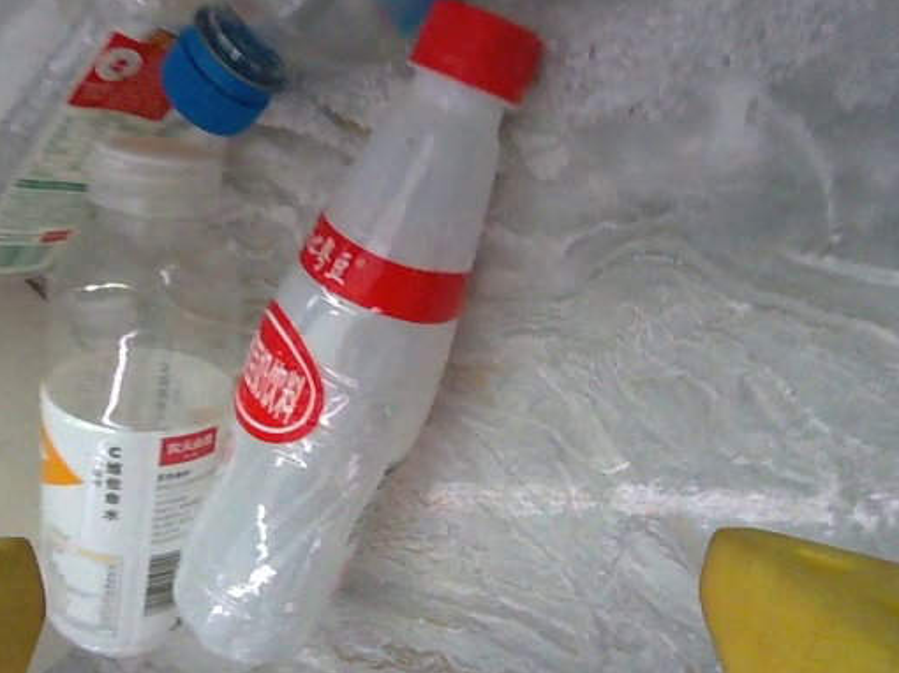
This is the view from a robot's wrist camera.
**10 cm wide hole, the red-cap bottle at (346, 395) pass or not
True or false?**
True

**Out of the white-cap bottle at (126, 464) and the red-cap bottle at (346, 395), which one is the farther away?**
The white-cap bottle, I'd say.

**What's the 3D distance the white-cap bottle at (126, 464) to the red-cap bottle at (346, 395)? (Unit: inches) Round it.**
About 3 in.

